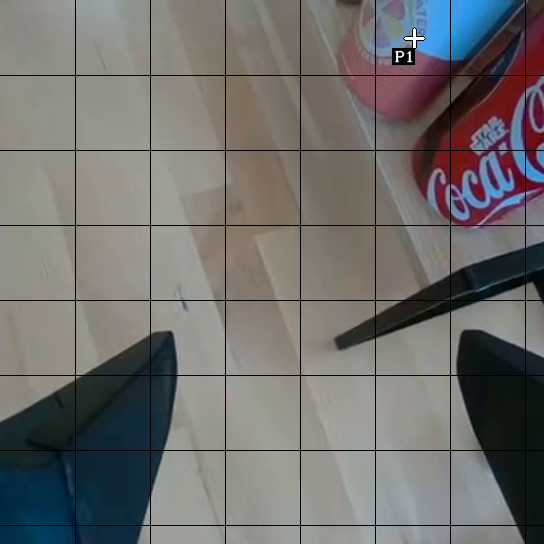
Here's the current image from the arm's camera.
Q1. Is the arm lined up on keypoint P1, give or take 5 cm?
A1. no

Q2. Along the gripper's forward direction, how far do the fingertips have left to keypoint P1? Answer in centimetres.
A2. 15.3 cm

